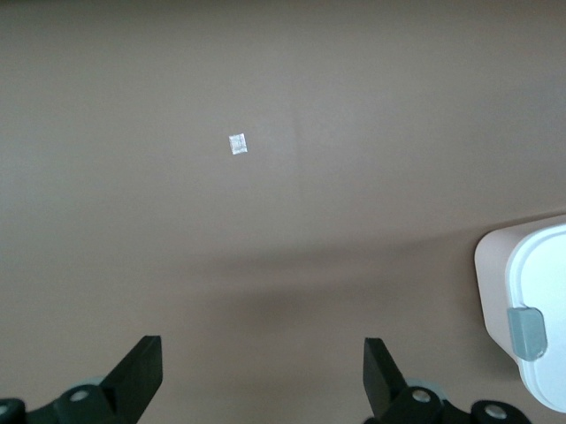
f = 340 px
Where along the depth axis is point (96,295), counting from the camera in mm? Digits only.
566

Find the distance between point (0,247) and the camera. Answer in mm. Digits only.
558

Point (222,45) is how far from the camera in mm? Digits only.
511

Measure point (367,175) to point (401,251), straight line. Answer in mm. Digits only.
134

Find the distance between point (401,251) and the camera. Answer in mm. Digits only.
548

